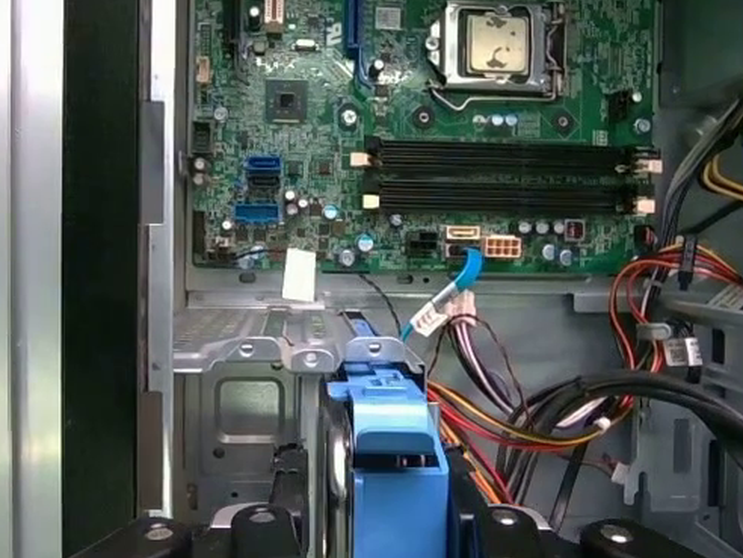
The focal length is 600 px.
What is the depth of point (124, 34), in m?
0.151
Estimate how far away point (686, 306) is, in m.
0.284
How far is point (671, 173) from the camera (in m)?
0.330
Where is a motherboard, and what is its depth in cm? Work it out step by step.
Position in the image: (426, 59)
Edge pixels: (194, 74), (654, 74)
Size in pixels = 654 - 194 = 460 px
Real size: about 24.6 cm
Depth = focal length * real size / size in pixels = 600 * 24.6 / 460 = 32.1 cm
